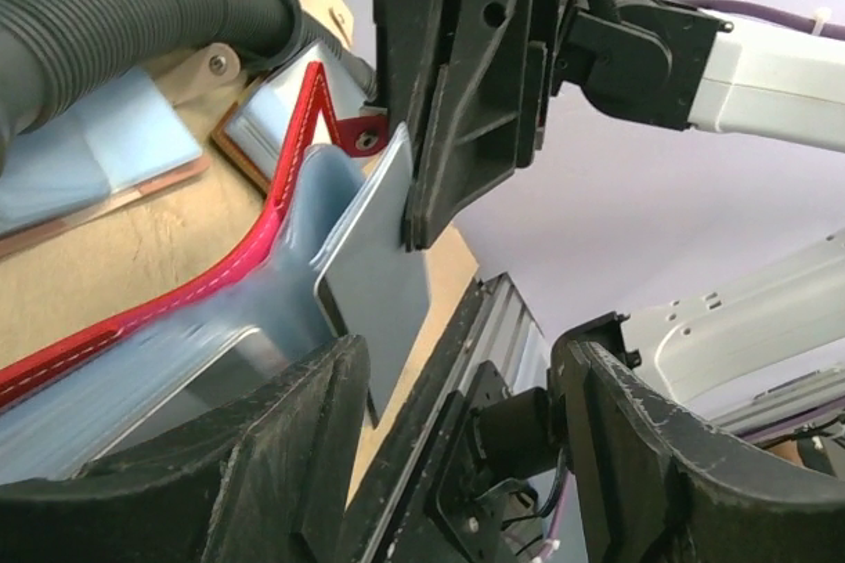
How much further along its pointing direction must the tool tip go to reach the level of the black corrugated hose at column 24, row 40, in centimeters?

10.2 cm along the approach axis.

Relative to my gripper, is the black corrugated hose at column 24, row 40 on the left or the right?

Confirmed: left.

